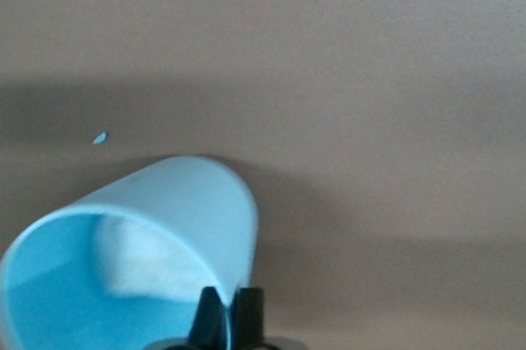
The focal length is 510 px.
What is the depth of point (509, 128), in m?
0.20
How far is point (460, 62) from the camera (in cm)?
19.8
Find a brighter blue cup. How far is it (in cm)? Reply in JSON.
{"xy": [103, 279], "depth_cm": 20.3}
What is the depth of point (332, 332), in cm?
22.7
